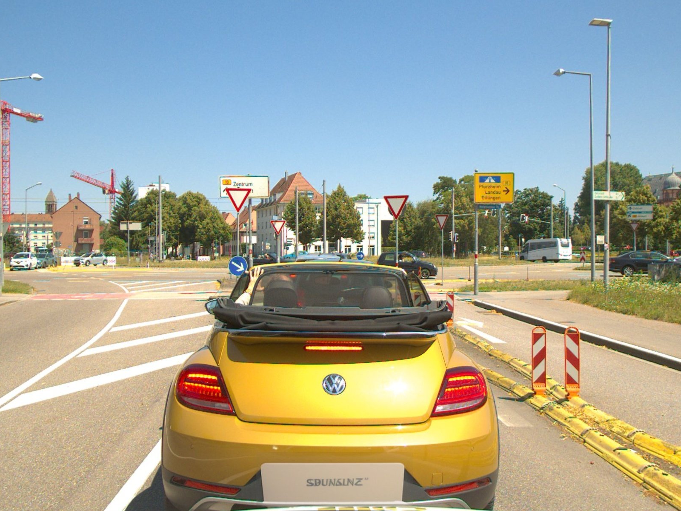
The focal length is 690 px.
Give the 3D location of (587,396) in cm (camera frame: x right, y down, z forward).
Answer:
(272, 148, 761)

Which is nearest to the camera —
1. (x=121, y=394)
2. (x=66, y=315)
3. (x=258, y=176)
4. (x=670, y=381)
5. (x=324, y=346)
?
(x=324, y=346)

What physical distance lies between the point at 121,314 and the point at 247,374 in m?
15.7

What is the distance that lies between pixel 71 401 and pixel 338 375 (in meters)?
4.90

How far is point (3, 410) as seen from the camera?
6.82 metres

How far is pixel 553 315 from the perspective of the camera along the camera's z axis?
16082 mm

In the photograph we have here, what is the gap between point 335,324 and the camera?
371 centimetres

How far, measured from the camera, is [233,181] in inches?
996

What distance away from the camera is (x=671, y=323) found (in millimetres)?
13773

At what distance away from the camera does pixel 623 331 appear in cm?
1281

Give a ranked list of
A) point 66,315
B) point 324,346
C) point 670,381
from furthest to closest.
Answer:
point 66,315 → point 670,381 → point 324,346

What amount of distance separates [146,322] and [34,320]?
3.69m

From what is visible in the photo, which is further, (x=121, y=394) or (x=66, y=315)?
(x=66, y=315)

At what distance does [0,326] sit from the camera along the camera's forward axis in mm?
16108

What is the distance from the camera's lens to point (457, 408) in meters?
3.38

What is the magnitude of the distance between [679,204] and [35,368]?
22.5m

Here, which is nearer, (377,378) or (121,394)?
(377,378)

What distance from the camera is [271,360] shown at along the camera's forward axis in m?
3.42

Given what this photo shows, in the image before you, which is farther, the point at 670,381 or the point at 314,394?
the point at 670,381

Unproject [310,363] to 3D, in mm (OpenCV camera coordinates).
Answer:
(-148, 506, 3392)

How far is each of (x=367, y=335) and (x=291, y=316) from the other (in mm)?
485

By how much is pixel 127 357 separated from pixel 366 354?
7.65 m

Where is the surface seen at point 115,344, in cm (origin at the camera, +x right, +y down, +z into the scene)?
(-389, 146, 1190)
